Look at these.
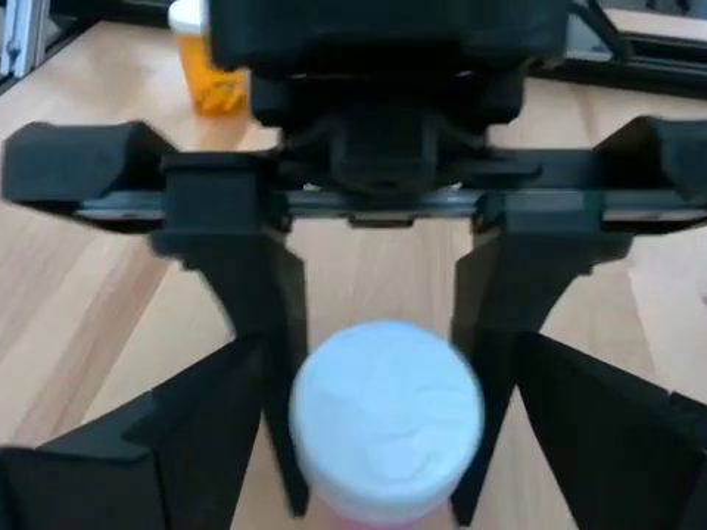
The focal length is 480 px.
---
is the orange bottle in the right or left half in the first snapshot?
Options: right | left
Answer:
left
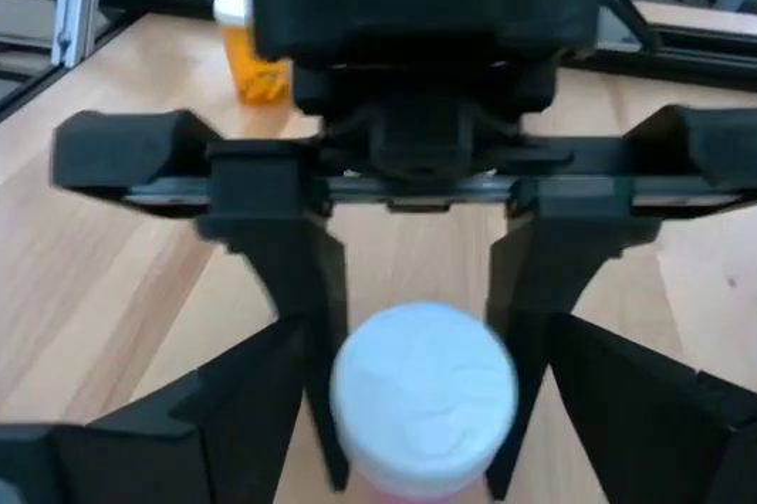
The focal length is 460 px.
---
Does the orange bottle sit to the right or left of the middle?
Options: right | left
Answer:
left
